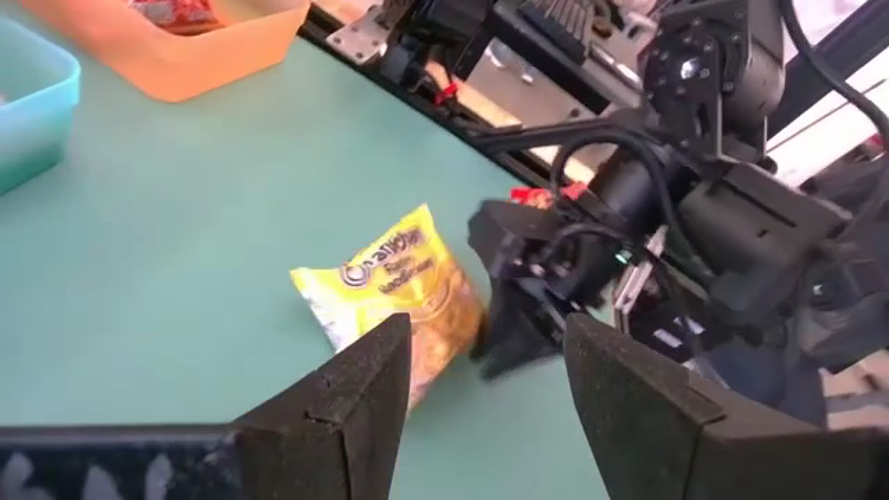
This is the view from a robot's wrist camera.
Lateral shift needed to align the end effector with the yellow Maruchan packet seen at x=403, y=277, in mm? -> Left by 40mm.
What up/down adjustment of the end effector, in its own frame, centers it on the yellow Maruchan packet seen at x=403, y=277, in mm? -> Down by 60mm.
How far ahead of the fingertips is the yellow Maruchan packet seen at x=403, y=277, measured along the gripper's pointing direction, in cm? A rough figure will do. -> 18cm.
